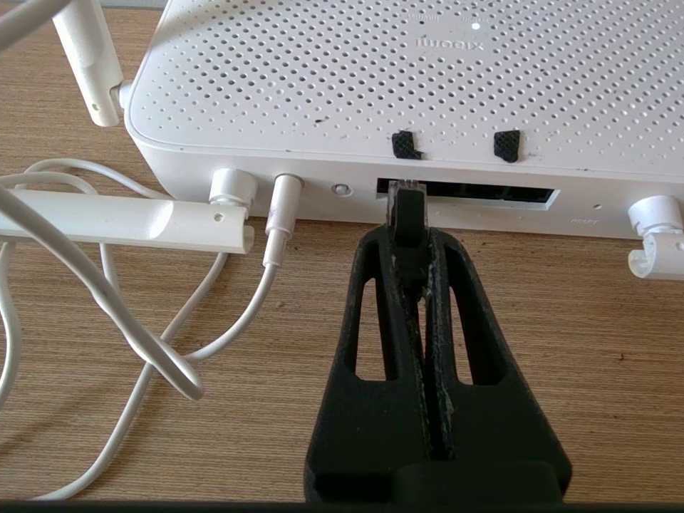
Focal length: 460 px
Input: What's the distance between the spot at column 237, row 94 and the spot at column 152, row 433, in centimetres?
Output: ~11.5 cm
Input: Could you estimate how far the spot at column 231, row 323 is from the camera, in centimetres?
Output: ~16.6 cm
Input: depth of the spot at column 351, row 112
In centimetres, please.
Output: ~15.3 cm
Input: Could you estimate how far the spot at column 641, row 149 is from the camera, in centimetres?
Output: ~14.2 cm
